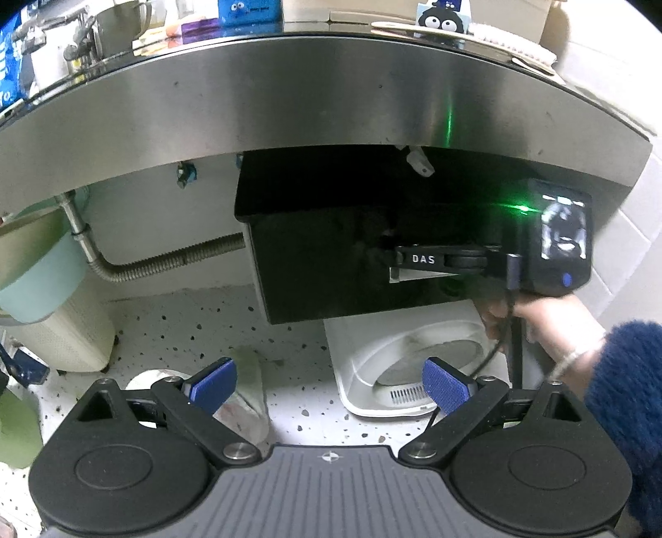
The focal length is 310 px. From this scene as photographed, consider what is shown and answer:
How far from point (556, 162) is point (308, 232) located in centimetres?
26.0

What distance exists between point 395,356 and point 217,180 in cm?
56.2

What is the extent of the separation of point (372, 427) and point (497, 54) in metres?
0.771

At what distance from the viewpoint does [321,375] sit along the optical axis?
0.807 m

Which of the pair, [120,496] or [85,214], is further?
[85,214]

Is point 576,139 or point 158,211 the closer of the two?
point 576,139

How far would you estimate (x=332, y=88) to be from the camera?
0.490 feet

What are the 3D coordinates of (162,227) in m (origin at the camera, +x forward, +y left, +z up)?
(0.717, 0.449, 0.157)

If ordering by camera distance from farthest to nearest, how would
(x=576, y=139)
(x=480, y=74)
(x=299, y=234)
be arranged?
(x=299, y=234), (x=576, y=139), (x=480, y=74)

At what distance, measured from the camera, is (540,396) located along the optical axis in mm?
78

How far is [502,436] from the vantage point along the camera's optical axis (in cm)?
6.3

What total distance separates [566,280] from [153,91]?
0.966 feet

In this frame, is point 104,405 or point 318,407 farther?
point 318,407

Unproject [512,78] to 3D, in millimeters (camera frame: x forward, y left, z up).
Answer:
(146, -123, 143)

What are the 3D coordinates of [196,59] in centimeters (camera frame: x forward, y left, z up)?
(11.9, 7.2, 12.2)

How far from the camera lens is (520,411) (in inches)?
3.19

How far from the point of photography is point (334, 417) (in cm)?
73.2

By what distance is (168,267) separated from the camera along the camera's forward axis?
0.592 meters

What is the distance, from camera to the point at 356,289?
0.389 meters

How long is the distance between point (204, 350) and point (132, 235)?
0.397 metres

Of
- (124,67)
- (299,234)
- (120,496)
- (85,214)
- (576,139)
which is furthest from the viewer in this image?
(85,214)

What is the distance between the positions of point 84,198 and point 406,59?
2.130 feet

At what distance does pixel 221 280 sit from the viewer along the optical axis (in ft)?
3.170
